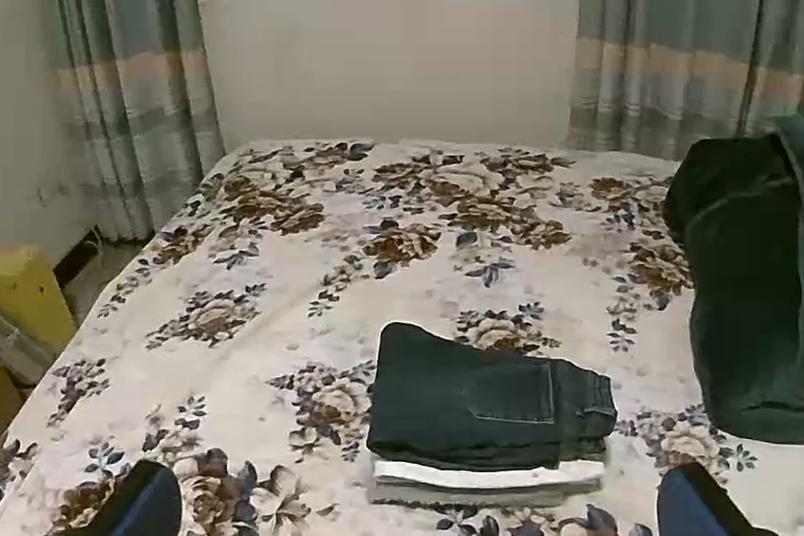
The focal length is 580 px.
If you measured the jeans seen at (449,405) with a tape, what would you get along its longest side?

0.328 m.

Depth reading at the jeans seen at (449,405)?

0.780 m.

